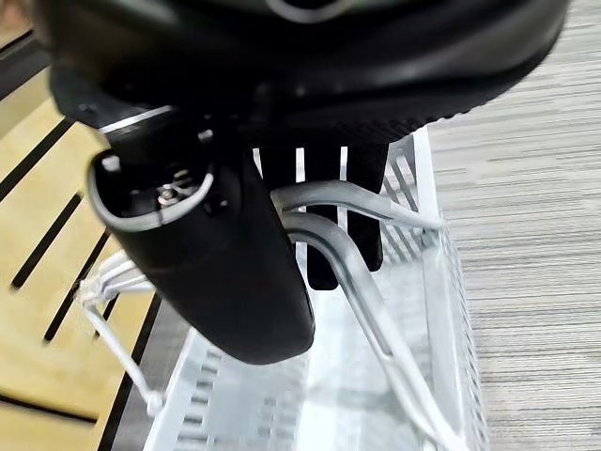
Checking pixel (553, 277) against pixel (515, 37), the one with less depth is pixel (515, 37).
Pixel (254, 299) has a depth from the camera of 7 cm.
Between pixel (399, 349) and pixel (562, 327), the lens is nearest to pixel (399, 349).
